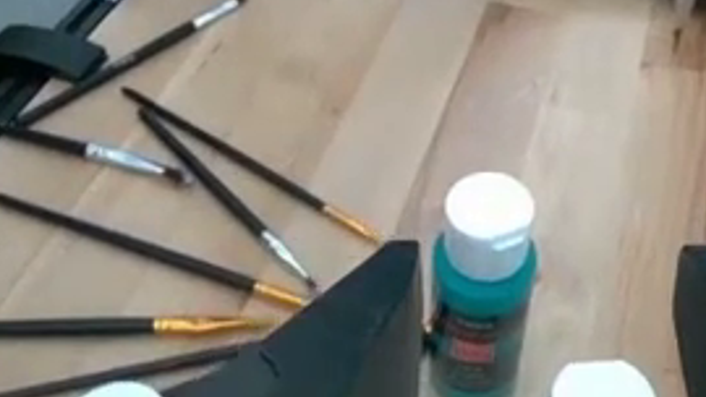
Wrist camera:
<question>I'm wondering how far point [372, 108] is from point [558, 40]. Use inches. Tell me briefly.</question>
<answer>The segment joining point [558, 40] and point [372, 108] has a length of 5 inches.</answer>
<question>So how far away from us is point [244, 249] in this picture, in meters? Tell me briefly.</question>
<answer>The z-distance from the camera to point [244, 249] is 0.38 meters.</answer>
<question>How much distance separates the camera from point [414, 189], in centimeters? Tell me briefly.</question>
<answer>Point [414, 189] lies at roughly 39 centimeters from the camera.</answer>
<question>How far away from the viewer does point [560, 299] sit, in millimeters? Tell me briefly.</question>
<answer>In this image, the depth of point [560, 299] is roughly 348 millimeters.</answer>
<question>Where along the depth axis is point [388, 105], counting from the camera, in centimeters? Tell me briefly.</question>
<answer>From the lens, point [388, 105] is about 43 centimeters away.</answer>
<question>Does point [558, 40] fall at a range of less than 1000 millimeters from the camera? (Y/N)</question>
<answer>Y</answer>
